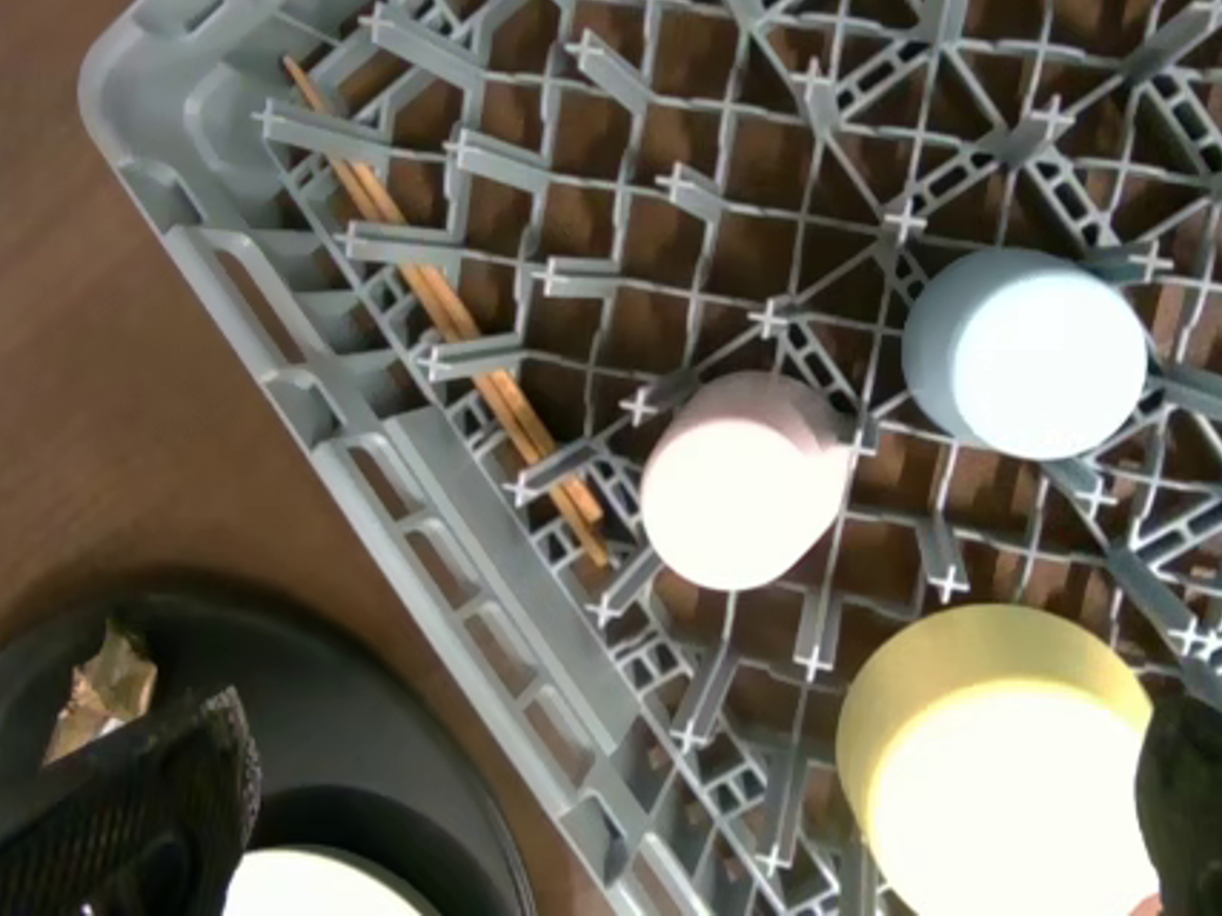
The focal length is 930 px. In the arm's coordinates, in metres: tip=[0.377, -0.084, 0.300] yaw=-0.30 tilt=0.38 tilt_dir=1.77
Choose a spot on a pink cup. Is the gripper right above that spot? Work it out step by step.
Pink cup: pixel (742, 482)
Spot straight below the gripper: (815, 443)
Gap right in the picture ~ -0.022 m
Gap up in the picture ~ -0.011 m
Picture right, in the arm's axes = (cos(yaw), sin(yaw)) = (cos(-0.30), sin(-0.30)) = (0.955, -0.296)
Picture up, in the arm's axes = (-sin(yaw), cos(yaw)) = (0.296, 0.955)
Move = gap right * picture right + gap up * picture up = -0.022 * (0.955, -0.296) + (-0.011) * (0.296, 0.955) = (-0.024, -0.004) m
Goal = tip + move = (0.377, -0.084) + (-0.024, -0.004) = (0.353, -0.088) m
Length of the move = sqrt((-0.024)**2 + (-0.004)**2) = 0.024 m
Lined up (within 0.02 m)? 0.024 >= 0.02, so no
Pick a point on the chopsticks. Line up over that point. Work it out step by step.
Chopsticks: pixel (456, 316)
Spot straight below the gripper: (815, 443)
Gap right in the picture ~ -0.161 m
Gap up in the picture ~ 0.040 m
Picture right, in the arm's axes = (cos(yaw), sin(yaw)) = (cos(-0.30), sin(-0.30)) = (0.955, -0.296)
Picture up, in the arm's axes = (-sin(yaw), cos(yaw)) = (0.296, 0.955)
Move = gap right * picture right + gap up * picture up = -0.161 * (0.955, -0.296) + 0.040 * (0.296, 0.955) = (-0.142, 0.086) m
Goal = tip + move = (0.377, -0.084) + (-0.142, 0.086) = (0.235, 0.002) m
Length of the move = sqrt((-0.142)**2 + 0.086**2) = 0.166 m
Lined up already (within 0.02 m)? 0.166 >= 0.02, so no
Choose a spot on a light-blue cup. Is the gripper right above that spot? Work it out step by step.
Light-blue cup: pixel (1023, 353)
Spot straight below the gripper: (815, 443)
Gap right in the picture ~ 0.063 m
Gap up in the picture ~ 0.031 m
Picture right, in the arm's axes = (cos(yaw), sin(yaw)) = (cos(-0.30), sin(-0.30)) = (0.955, -0.296)
Picture up, in the arm's axes = (-sin(yaw), cos(yaw)) = (0.296, 0.955)
Move = gap right * picture right + gap up * picture up = 0.063 * (0.955, -0.296) + 0.031 * (0.296, 0.955) = (0.069, 0.011) m
Goal = tip + move = (0.377, -0.084) + (0.069, 0.011) = (0.446, -0.073) m
Length of the move = sqrt(0.069**2 + 0.011**2) = 0.070 m
Lined up (within 0.02 m)? 0.070 >= 0.02, so no
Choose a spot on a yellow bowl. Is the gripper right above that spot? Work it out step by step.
Yellow bowl: pixel (985, 762)
Spot straight below the gripper: (815, 443)
Gap right in the picture ~ 0.059 m
Gap up in the picture ~ -0.105 m
Picture right, in the arm's axes = (cos(yaw), sin(yaw)) = (cos(-0.30), sin(-0.30)) = (0.955, -0.296)
Picture up, in the arm's axes = (-sin(yaw), cos(yaw)) = (0.296, 0.955)
Move = gap right * picture right + gap up * picture up = 0.059 * (0.955, -0.296) + (-0.105) * (0.296, 0.955) = (0.025, -0.118) m
Goal = tip + move = (0.377, -0.084) + (0.025, -0.118) = (0.402, -0.202) m
Length of the move = sqrt(0.025**2 + (-0.118)**2) = 0.121 m
Lined up (within 0.02 m)? 0.121 >= 0.02, so no
